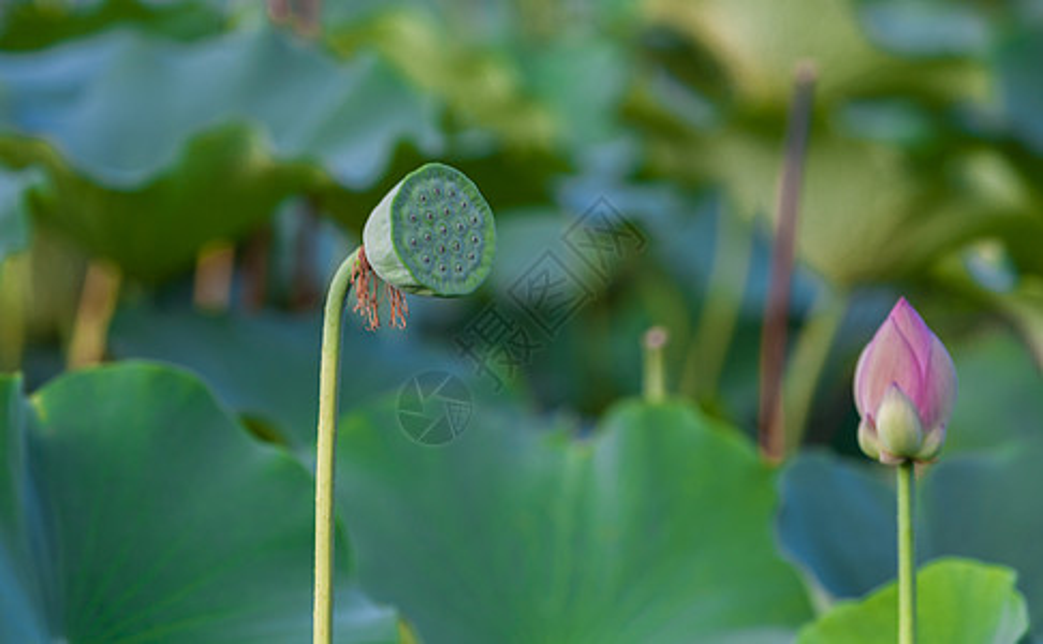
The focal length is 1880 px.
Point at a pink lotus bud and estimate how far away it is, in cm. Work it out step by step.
Location: (904, 389)
Endpoints: (900, 462), (904, 299)
Apparent span = √((904 − 900)² + (462 − 299)²) = 163 px
True span ≈ 10.9 cm
Distance = focal length × true span ÷ apparent span = 1880 × 10.9 ÷ 163 = 125.7 cm
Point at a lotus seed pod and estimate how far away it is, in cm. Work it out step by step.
Location: (432, 235)
Endpoints: (374, 269), (486, 202)
Apparent span = √((486 − 374)² + (269 − 202)²) = 131 px
True span ≈ 7.7 cm
Distance = focal length × true span ÷ apparent span = 1880 × 7.7 ÷ 131 = 110.5 cm
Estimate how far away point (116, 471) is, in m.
1.568
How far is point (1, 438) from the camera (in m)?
1.491
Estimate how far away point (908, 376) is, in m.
1.250
